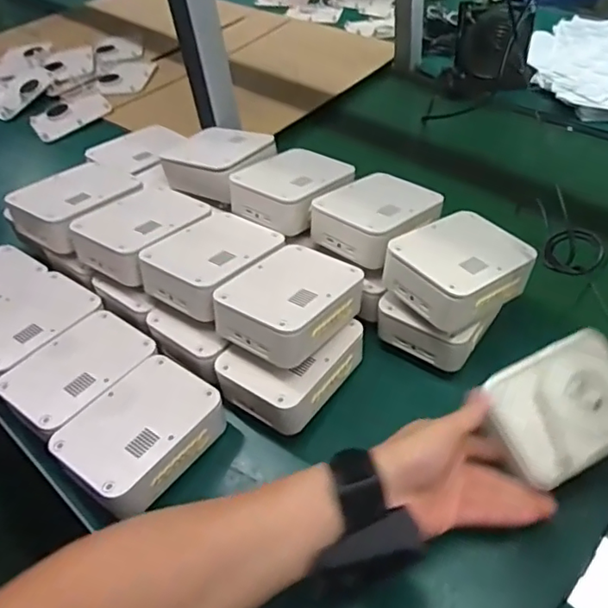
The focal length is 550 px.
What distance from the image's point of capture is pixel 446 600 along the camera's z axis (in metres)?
0.433

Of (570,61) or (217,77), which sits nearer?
(217,77)

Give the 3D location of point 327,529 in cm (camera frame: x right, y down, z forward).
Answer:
(1.9, 15.6, 39.1)

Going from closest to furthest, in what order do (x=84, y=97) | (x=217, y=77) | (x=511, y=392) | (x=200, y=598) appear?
(x=200, y=598) < (x=511, y=392) < (x=217, y=77) < (x=84, y=97)

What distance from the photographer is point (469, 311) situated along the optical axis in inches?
19.50

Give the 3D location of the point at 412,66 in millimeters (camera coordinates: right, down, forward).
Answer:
(208, -444, 999)

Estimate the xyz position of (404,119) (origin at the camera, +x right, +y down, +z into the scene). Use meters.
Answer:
(0.176, -0.313, 0.910)

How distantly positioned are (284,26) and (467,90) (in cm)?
48.1

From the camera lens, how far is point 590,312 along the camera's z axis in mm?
838

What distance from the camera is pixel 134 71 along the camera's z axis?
108.2 centimetres

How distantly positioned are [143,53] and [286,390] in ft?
3.029

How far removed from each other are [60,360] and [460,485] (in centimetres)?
40.4

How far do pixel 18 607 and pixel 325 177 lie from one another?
1.553 ft

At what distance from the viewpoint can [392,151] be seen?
2.881ft

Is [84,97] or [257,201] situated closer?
[257,201]

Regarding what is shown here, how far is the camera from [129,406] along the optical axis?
1.762ft

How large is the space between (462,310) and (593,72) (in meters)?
0.666

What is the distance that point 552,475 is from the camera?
0.430 metres

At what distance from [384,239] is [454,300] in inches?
3.88

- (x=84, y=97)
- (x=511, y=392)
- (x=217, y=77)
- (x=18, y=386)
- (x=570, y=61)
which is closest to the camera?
(x=511, y=392)

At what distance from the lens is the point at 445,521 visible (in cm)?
42.5

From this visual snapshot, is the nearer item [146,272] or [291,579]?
[291,579]

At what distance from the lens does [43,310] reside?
630 millimetres
